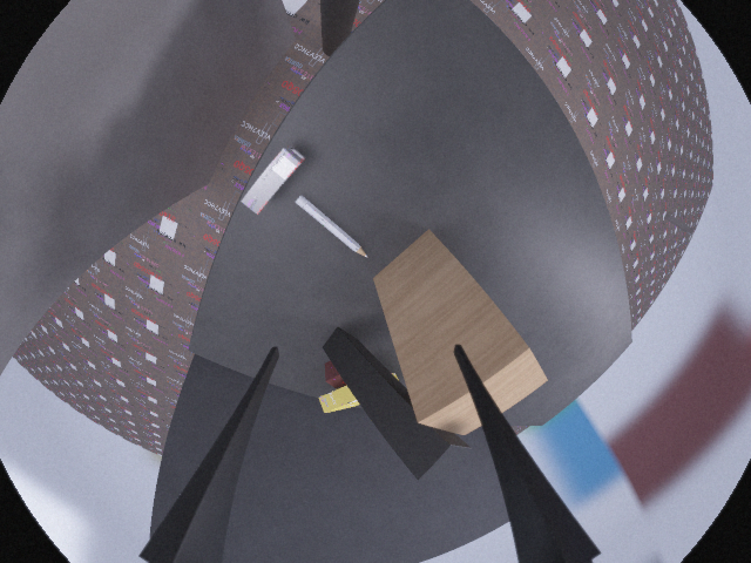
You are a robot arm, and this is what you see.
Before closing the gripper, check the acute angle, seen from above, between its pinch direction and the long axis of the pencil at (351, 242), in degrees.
about 47°
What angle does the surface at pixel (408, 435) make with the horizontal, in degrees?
about 90°
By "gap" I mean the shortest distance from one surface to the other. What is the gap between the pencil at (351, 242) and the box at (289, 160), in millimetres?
about 22 mm
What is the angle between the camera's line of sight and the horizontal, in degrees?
about 56°
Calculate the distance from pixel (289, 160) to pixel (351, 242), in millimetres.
about 120 mm
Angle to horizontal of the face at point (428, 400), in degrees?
about 90°
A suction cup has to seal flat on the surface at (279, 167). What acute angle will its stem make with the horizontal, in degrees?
about 90°
